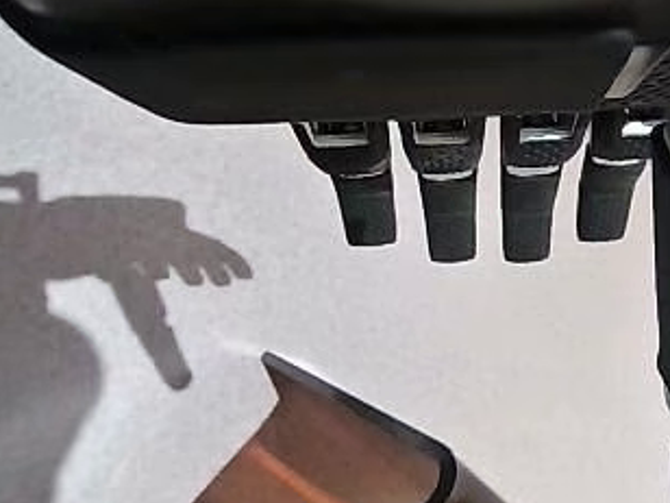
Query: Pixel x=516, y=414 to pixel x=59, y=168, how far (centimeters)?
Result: About 38 centimeters
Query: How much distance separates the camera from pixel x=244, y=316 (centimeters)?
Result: About 51 centimeters
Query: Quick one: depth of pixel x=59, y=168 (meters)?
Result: About 0.48 meters
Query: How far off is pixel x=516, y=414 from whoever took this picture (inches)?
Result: About 23 inches
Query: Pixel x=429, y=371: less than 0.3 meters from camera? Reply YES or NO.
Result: NO
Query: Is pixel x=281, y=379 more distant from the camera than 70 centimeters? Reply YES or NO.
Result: NO
